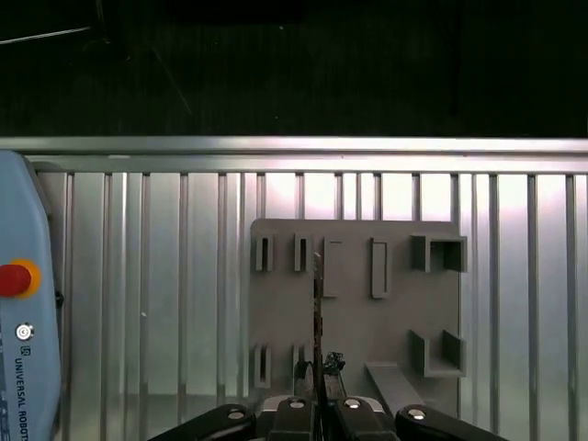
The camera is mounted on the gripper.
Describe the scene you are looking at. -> You are looking down at a silver, grooved metal surface with a grey board on it that has several raised slots and holders. A blue Universal Robots pendant is partly visible at the left edge, and your black gripper reaches in from the bottom. The area beyond the metal surface is dark.
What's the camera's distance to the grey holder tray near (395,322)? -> It's 14.2 inches away.
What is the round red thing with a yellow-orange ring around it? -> It is an emergency stop button.
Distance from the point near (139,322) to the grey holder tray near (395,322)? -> roughly 10.2 inches
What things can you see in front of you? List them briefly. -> Grey holder board, ribbed metal surface, blue robot control pendant, black gripper.
